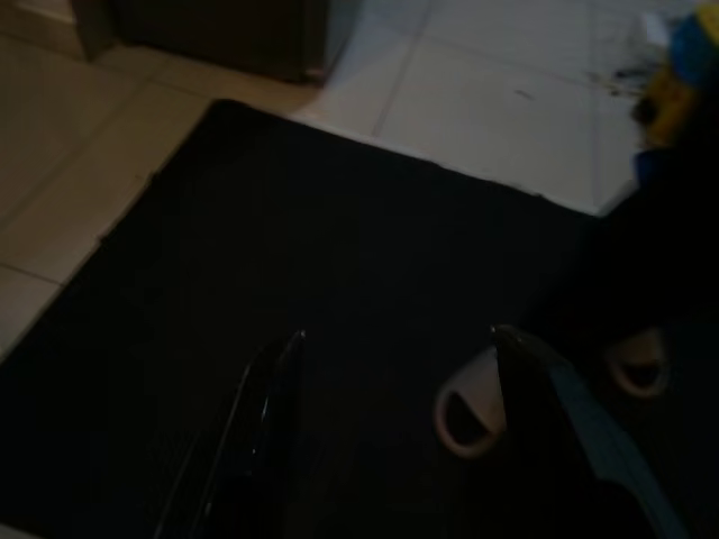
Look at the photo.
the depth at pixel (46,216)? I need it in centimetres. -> 86.8
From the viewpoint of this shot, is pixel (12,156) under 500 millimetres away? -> No.
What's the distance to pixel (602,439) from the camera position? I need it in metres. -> 0.070
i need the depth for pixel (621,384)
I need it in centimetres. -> 83.0
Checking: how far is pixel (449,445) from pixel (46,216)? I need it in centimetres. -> 84.5
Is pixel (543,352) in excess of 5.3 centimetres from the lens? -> Yes.
